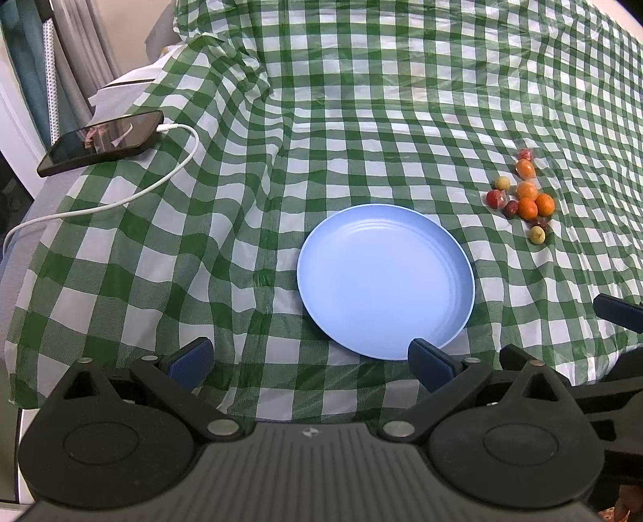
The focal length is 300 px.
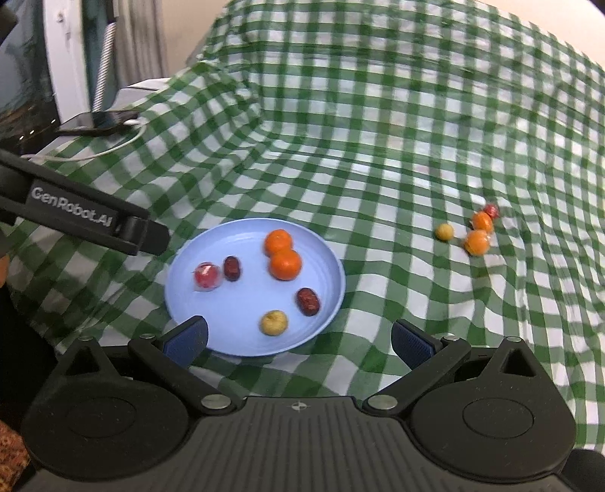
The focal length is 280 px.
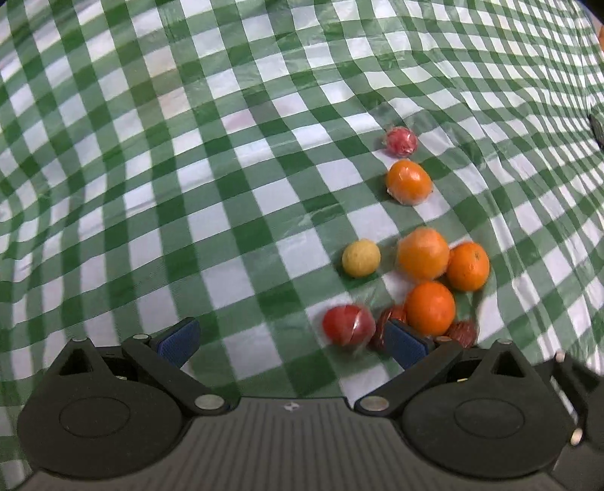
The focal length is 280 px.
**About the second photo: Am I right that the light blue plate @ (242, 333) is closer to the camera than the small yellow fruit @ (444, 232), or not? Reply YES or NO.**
YES

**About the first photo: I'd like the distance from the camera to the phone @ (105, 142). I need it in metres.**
about 0.239 metres

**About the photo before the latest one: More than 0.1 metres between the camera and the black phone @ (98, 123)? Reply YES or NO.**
YES

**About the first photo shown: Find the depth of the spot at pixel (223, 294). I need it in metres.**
about 0.292 metres

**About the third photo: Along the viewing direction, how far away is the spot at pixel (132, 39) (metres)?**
about 0.212 metres

